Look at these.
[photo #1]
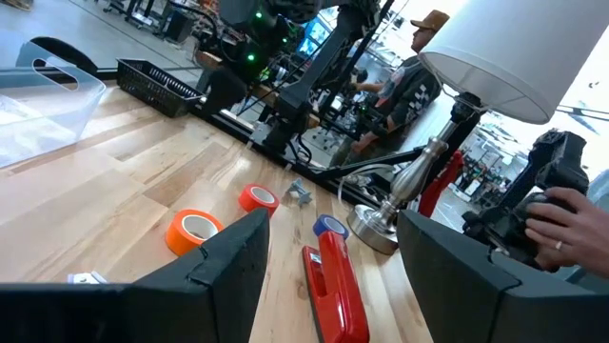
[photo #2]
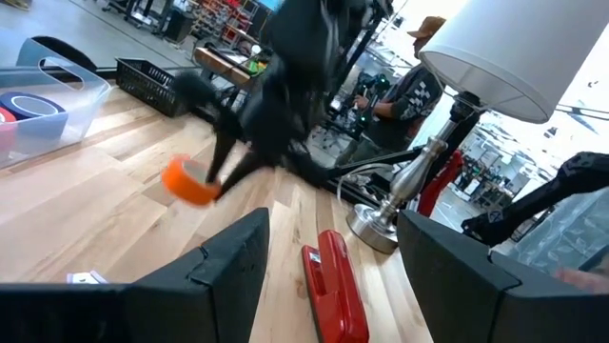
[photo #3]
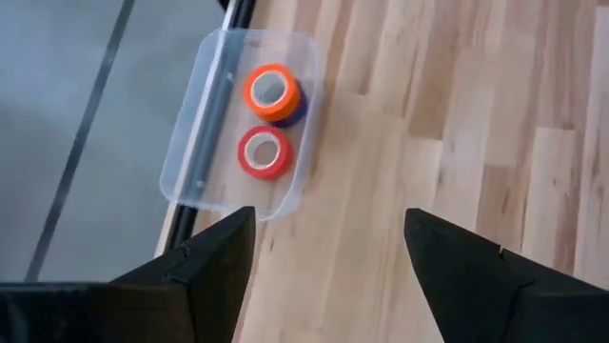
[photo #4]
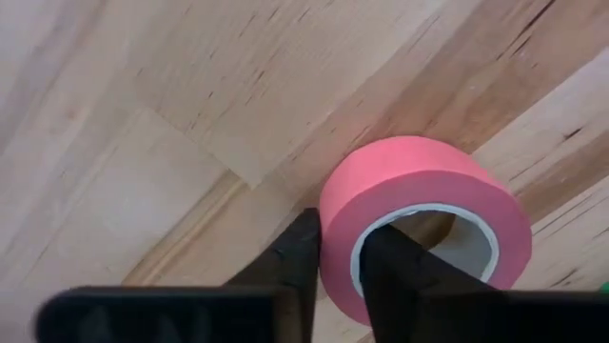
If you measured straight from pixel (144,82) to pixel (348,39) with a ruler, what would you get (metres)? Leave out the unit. 0.060
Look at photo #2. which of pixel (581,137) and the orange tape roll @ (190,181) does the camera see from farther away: pixel (581,137)
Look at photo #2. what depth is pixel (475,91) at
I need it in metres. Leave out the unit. 0.582
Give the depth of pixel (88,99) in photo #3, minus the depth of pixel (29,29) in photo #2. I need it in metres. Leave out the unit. -0.894
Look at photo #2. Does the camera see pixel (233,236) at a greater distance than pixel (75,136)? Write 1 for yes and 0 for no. 0
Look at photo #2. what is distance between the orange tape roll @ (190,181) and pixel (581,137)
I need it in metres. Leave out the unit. 5.226
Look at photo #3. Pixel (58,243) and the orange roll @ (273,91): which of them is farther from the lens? pixel (58,243)
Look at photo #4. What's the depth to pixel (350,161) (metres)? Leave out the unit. 0.098
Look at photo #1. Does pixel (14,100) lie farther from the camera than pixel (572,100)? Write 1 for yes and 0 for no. 0
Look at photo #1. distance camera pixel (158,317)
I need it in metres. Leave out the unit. 0.041
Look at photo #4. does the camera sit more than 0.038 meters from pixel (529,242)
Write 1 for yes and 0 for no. 1
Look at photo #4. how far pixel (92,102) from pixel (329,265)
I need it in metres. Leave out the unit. 0.085
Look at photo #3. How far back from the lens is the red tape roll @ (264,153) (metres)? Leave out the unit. 0.379
